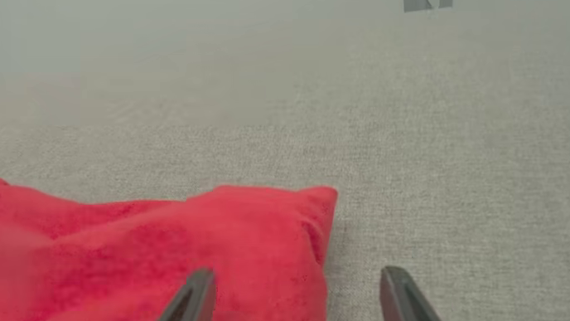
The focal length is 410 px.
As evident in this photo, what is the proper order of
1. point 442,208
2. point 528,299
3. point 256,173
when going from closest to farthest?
1. point 528,299
2. point 442,208
3. point 256,173

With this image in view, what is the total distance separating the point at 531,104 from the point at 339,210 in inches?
4.35

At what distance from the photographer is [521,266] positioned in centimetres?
13.2

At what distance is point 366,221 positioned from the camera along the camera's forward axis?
163 millimetres

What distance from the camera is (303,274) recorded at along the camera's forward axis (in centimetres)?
12.1

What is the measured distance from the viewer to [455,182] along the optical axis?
17.0 centimetres

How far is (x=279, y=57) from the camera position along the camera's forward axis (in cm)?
33.0

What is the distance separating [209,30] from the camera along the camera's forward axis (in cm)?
73.2

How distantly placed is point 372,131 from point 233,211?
0.338ft

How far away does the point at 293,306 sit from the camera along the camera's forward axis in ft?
0.376

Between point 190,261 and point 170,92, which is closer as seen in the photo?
point 190,261

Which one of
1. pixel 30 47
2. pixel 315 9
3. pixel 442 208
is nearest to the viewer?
pixel 442 208

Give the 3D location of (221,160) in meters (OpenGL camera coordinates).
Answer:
(-0.034, -0.001, -0.228)

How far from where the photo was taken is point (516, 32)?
27.6cm

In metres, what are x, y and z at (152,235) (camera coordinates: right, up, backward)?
(-0.043, -0.024, -0.133)

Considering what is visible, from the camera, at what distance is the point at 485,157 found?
0.178m

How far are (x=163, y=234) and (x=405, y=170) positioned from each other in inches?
4.25

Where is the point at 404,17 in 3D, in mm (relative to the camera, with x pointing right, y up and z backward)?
(94, 110, -347)

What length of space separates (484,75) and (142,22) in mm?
648

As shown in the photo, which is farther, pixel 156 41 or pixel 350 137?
pixel 156 41

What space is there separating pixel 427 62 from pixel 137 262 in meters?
0.211

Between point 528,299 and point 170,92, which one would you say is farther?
point 170,92

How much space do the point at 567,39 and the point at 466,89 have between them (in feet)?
0.269
